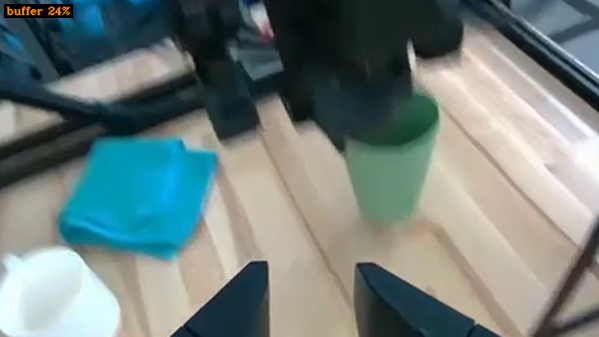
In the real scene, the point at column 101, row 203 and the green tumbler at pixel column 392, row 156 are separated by 350 millimetres, point to point.
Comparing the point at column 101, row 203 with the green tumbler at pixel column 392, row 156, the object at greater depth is the point at column 101, row 203.
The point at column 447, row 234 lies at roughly 502 millimetres from the camera.
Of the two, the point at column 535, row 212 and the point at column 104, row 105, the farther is the point at column 104, row 105.
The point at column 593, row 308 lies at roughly 432 millimetres from the camera.
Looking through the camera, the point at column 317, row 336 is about 451 millimetres away.
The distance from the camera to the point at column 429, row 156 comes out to 448 millimetres.
